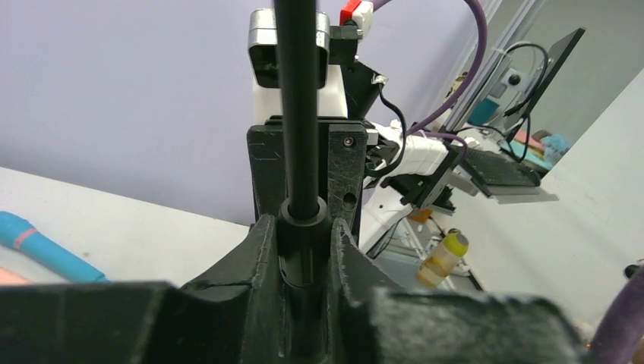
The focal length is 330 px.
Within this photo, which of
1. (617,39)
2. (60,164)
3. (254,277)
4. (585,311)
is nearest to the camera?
(254,277)

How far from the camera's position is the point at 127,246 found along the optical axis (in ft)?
2.065

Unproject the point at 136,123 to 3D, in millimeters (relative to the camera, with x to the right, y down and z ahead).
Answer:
(-394, -133, 699)

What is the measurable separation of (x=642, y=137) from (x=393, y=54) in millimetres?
1437

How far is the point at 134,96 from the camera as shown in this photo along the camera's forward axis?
669 mm

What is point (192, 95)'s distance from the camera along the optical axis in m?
0.686

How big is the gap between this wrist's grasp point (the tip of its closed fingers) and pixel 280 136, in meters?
0.060

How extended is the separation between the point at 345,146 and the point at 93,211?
0.677 metres

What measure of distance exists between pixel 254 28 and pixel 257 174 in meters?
0.076

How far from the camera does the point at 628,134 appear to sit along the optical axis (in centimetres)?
148.1

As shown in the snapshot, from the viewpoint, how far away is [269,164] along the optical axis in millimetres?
187

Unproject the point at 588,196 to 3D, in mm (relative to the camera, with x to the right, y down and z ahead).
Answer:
(1296, 52, 1569)

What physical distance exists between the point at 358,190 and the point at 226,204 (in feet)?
2.316

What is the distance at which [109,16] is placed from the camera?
59.0 centimetres

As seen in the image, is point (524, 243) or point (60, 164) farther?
point (524, 243)

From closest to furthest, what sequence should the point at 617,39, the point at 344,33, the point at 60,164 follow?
the point at 344,33 → the point at 60,164 → the point at 617,39

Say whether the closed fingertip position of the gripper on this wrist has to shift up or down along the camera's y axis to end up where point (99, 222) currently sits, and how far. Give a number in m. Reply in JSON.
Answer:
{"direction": "down", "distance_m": 0.056}

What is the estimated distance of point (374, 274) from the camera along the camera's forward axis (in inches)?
3.27

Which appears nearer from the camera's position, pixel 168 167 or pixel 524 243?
pixel 168 167

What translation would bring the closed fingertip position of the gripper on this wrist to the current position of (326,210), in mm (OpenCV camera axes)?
(7, -8, -24)

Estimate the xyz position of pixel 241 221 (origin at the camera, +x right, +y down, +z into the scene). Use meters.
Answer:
(-0.209, 0.095, 0.878)

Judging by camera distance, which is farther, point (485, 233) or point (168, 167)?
point (485, 233)

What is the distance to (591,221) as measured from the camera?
1.523 meters

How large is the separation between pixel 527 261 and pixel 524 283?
124 mm

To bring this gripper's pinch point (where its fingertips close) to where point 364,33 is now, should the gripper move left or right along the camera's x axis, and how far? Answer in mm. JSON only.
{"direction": "right", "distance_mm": 32}

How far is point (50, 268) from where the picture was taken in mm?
524

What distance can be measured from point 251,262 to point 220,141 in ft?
2.303
